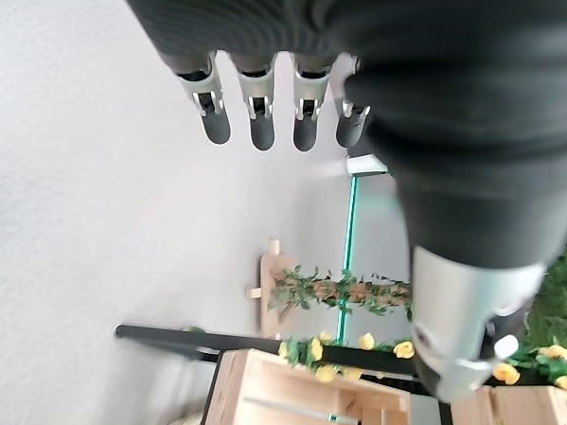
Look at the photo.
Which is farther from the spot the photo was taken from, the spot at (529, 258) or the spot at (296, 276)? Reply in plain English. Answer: Probably the spot at (296, 276).
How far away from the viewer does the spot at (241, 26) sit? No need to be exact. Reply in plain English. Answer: Somewhere near 74 millimetres.
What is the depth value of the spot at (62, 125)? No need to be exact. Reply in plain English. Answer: It's roughly 757 millimetres from the lens.
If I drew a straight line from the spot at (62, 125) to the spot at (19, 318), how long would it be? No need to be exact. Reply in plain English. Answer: Roughly 450 millimetres.
